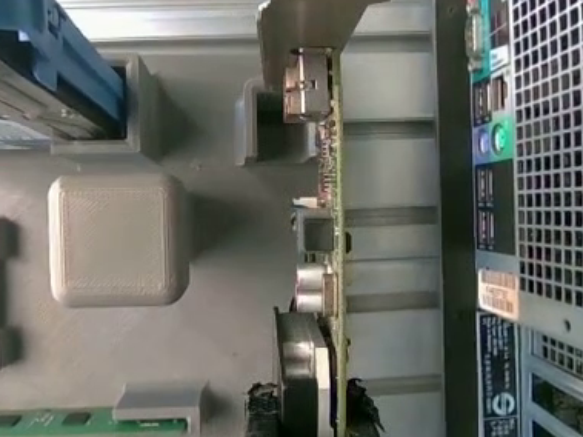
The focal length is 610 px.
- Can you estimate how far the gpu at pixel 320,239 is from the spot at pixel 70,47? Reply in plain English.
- A string stretched from the spot at pixel 70,47 to the gpu at pixel 320,239 would measure 8.4 cm.
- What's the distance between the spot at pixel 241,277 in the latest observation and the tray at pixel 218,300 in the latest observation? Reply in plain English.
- The spot at pixel 241,277 in the latest observation and the tray at pixel 218,300 in the latest observation sit about 1.5 cm from each other.
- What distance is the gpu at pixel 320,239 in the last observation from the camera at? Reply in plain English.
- Along the camera's viewing axis, the gpu at pixel 320,239 in the last observation is 14.7 cm out.
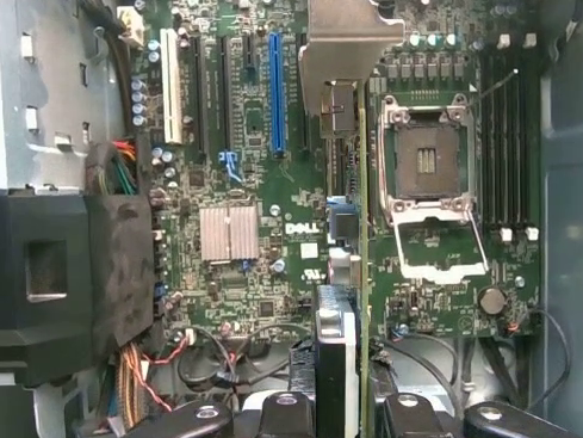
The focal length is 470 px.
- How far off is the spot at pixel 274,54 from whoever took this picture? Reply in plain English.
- The spot at pixel 274,54 appears at a camera distance of 36.2 cm.
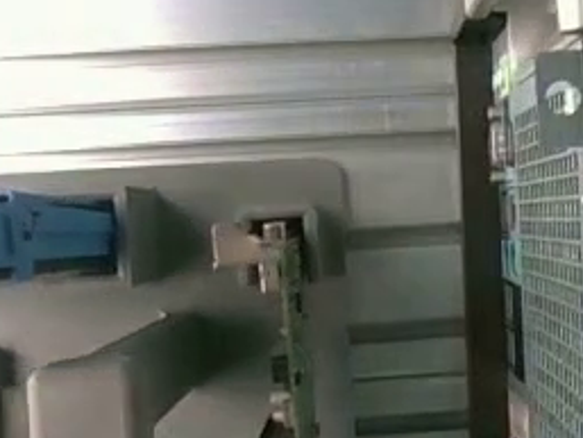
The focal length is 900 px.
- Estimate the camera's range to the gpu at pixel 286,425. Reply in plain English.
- From the viewpoint of this photo, the gpu at pixel 286,425 is 29.6 cm away.
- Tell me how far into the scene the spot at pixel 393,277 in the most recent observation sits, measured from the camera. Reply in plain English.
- The spot at pixel 393,277 in the most recent observation is at a depth of 37.6 cm.
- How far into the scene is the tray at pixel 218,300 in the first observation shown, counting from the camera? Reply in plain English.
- The camera's distance to the tray at pixel 218,300 in the first observation shown comes out to 27.2 cm.
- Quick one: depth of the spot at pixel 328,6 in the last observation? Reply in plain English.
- Looking through the camera, the spot at pixel 328,6 in the last observation is about 37.8 cm away.
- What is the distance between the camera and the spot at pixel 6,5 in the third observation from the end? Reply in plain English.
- In camera coordinates, the spot at pixel 6,5 in the third observation from the end has a depth of 11.5 cm.
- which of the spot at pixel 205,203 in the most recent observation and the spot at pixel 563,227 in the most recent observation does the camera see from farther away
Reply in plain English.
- Of the spot at pixel 205,203 in the most recent observation and the spot at pixel 563,227 in the most recent observation, the more remote from the camera is the spot at pixel 205,203 in the most recent observation.
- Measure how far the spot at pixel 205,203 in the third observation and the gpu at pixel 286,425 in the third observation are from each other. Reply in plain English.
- From the spot at pixel 205,203 in the third observation to the gpu at pixel 286,425 in the third observation it is 11.7 cm.
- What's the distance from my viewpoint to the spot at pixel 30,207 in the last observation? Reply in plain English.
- From where the picture was taken, the spot at pixel 30,207 in the last observation is about 26.0 cm away.
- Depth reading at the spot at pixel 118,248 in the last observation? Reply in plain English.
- The spot at pixel 118,248 in the last observation appears at a camera distance of 33.9 cm.
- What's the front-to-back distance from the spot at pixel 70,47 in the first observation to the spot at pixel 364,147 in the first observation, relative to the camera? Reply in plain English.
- The additional distance from the camera to the spot at pixel 364,147 in the first observation, beyond the spot at pixel 70,47 in the first observation, is 12.2 cm.
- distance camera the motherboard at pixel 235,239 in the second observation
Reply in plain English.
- The camera sees the motherboard at pixel 235,239 in the second observation at a depth of 37.3 cm.
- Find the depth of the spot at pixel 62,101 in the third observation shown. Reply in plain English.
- The depth of the spot at pixel 62,101 in the third observation shown is 38.6 cm.
